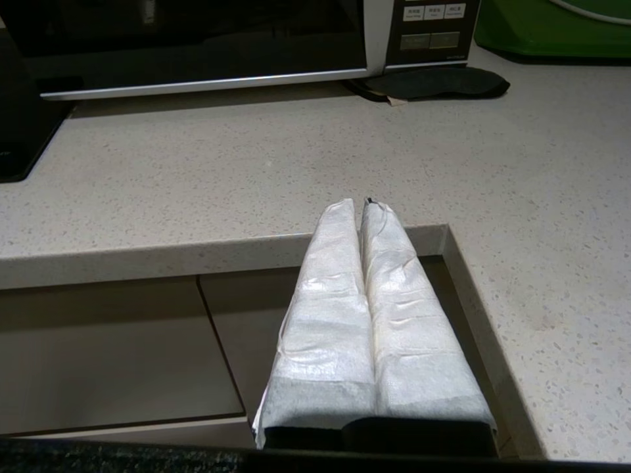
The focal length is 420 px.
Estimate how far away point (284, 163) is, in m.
0.393
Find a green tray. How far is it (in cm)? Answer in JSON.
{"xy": [524, 27], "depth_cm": 56.3}
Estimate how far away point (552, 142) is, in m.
0.410
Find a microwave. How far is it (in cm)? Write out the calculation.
Pixel: (106, 48)
Opposite edges: (18, 49), (468, 49)
Size in the image = 468 − 18 = 450 px
True size ≈ 46.4 cm
Depth = focal length × true size / size in the image = 420 × 46.4 / 450 = 43.3 cm
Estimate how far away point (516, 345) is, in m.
0.261
